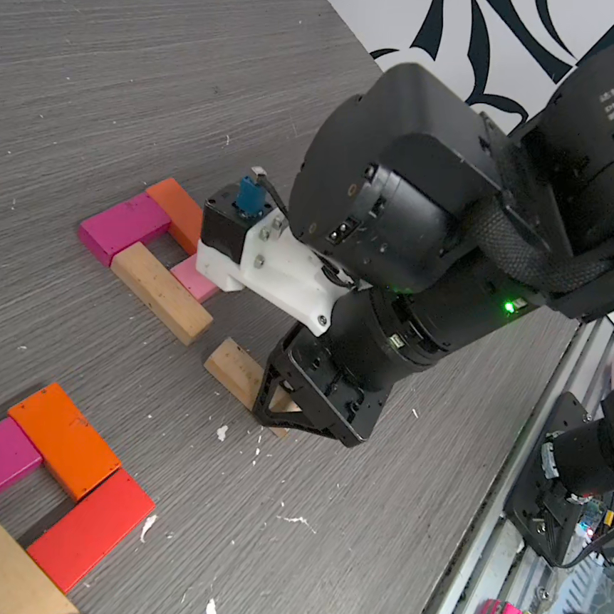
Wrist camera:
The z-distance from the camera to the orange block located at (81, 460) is 27 cm.
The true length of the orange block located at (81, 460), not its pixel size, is 6 cm.
